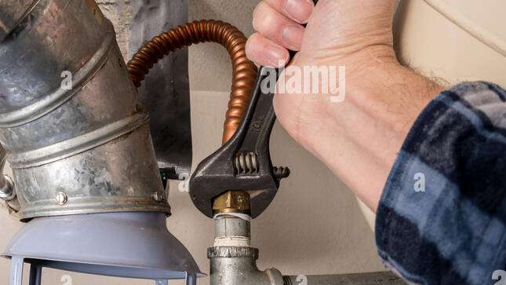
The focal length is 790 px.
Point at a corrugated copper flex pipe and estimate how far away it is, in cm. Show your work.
Location: (194, 38)
Edges: (153, 38), (252, 85)
Apparent size = √((252 − 153)² + (85 − 38)²) = 110 px
Real size ≈ 9.3 cm
Distance from the camera = focal length × real size ÷ apparent size = 790 × 9.3 ÷ 110 = 66.8 cm
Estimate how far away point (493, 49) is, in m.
0.45
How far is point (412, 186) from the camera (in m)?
0.36
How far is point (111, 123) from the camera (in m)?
0.54
